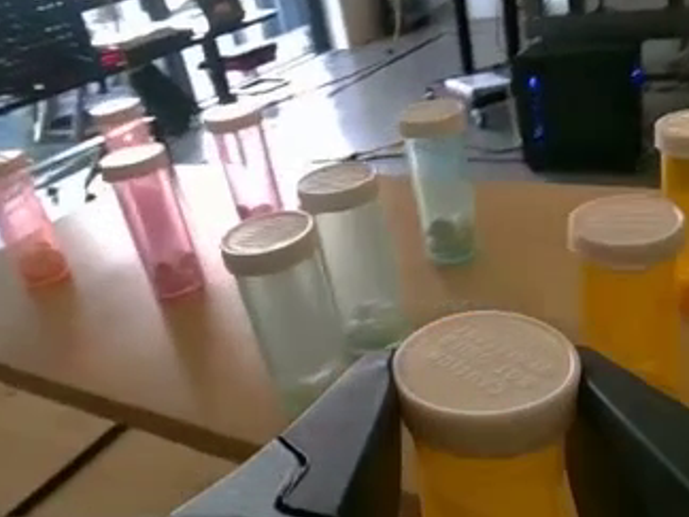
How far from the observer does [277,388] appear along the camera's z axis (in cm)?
21.6

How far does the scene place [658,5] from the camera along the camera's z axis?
307.7 centimetres

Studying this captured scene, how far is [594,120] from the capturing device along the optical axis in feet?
8.607

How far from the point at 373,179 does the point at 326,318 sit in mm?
44

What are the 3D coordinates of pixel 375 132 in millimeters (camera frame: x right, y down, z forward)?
(171, -658, 3631)

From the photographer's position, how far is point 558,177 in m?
2.756

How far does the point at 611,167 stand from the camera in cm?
268.9

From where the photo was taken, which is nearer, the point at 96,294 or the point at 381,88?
the point at 96,294

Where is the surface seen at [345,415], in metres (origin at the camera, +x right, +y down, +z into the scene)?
(0.000, 0.018, 0.080)

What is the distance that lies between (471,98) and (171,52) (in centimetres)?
150.3

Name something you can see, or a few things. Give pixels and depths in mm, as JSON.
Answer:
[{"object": "orange bottle", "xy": [488, 460], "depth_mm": 88}]

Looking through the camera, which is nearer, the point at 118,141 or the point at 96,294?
the point at 96,294

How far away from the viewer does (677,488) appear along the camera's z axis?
63 millimetres

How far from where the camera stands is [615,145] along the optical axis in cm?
264.1

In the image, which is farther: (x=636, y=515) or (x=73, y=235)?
(x=73, y=235)

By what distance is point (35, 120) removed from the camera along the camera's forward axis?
12.031 ft

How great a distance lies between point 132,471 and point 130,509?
0.032 meters

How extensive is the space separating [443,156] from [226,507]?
0.699 ft
